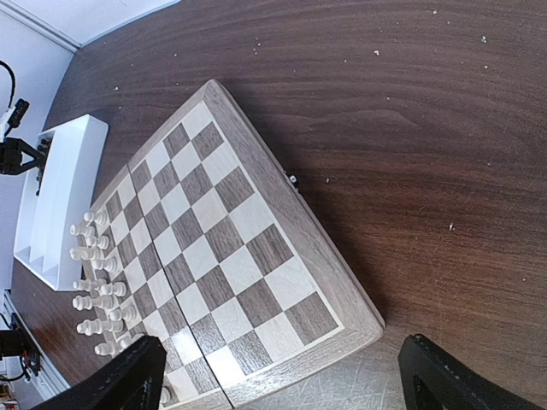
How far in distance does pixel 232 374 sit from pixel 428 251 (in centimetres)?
18.5

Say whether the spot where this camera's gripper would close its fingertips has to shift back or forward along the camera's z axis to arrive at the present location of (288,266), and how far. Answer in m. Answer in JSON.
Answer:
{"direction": "forward", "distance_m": 0.119}

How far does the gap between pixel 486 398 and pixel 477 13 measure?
0.329 meters

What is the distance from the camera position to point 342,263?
19.8 centimetres

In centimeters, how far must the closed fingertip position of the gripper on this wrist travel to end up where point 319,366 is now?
11.7

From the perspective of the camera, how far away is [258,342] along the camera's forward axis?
0.682 ft

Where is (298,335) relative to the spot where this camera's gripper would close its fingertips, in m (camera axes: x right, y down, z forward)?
(0.014, 0.042, 0.105)

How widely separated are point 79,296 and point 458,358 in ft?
1.174

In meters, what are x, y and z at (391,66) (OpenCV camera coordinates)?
(0.104, -0.127, 0.234)

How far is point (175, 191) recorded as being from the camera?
0.889ft

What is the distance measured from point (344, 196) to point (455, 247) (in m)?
0.098

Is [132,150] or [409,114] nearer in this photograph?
[409,114]

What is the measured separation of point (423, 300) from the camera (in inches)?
7.45

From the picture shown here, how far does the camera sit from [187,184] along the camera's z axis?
26.6 cm

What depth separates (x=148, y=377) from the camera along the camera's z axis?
0.081 meters

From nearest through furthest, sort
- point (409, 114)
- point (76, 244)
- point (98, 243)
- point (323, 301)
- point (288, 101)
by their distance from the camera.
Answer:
point (323, 301) → point (409, 114) → point (288, 101) → point (98, 243) → point (76, 244)

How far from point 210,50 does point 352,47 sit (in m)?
0.185

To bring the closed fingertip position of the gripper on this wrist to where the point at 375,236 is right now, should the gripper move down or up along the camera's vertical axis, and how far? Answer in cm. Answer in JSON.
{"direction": "up", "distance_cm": 2.9}

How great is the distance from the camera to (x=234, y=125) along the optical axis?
25.8cm

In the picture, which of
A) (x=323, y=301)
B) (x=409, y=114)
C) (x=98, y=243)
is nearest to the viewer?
(x=323, y=301)

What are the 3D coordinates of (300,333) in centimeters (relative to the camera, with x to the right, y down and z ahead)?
(1.6, 9.5, 19.7)

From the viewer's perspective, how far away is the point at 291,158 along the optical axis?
256 millimetres

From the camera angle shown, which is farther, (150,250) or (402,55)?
(150,250)

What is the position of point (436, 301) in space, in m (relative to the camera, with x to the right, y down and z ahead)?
(0.117, 0.072, 0.185)

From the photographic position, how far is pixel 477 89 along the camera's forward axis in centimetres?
19.7

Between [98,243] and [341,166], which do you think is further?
[98,243]

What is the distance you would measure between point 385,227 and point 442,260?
52 mm
